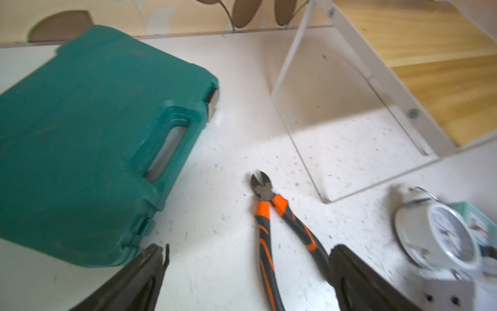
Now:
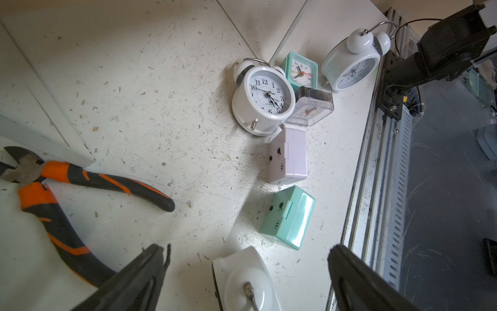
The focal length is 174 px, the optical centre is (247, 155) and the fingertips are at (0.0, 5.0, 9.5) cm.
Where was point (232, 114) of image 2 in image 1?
[392, 227]
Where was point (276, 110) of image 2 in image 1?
[454, 253]
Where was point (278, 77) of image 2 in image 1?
[458, 221]
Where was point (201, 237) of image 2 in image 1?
out of view
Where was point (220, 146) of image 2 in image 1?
[376, 249]
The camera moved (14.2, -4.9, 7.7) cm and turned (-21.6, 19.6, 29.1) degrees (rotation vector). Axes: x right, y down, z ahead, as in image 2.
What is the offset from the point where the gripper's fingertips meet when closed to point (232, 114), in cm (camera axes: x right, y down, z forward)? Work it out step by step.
Same point in image 1: (392, 227)
Lens distortion: small
Without the rotation = (392, 227) rotated by (21.6, -19.6, -29.1) degrees = (310, 103)
Parallax in x = 310 − 232 = 78 px
Pixels from centre = 310 − 247 = 63 px
Depth = (focal length × move right − pixels from centre × move ahead) / parallax = (174 × 14.2 − 63 × 7.7) / 78 = (2470.8 − 485.1) / 78 = 1985.7 / 78 = 25.5 cm
Right of the camera ≈ -2.2 cm
Down from the camera ≈ -5.6 cm
Offset = (right, down, depth) − fingertips = (-2.2, -5.6, 25.5) − (0.0, 5.0, 9.5) = (-2.2, -10.6, 16.0) cm
Between the fingers? no
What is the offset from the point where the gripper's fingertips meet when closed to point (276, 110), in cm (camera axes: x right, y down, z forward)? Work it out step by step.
Same point in image 1: (454, 253)
Lens distortion: small
Without the rotation = (454, 253) rotated by (21.6, -19.6, -29.1) degrees = (348, 100)
Parallax in x = 348 − 276 = 72 px
Pixels from centre = 348 − 247 = 101 px
Depth = (focal length × move right − pixels from centre × move ahead) / parallax = (174 × 14.2 − 101 × 7.7) / 72 = (2470.8 − 777.7) / 72 = 1693.1 / 72 = 23.5 cm
Right of the camera ≈ 4.0 cm
Down from the camera ≈ -5.7 cm
Offset = (right, down, depth) − fingertips = (4.0, -5.7, 23.5) − (0.0, 5.0, 9.5) = (4.0, -10.7, 14.0) cm
Between the fingers? no
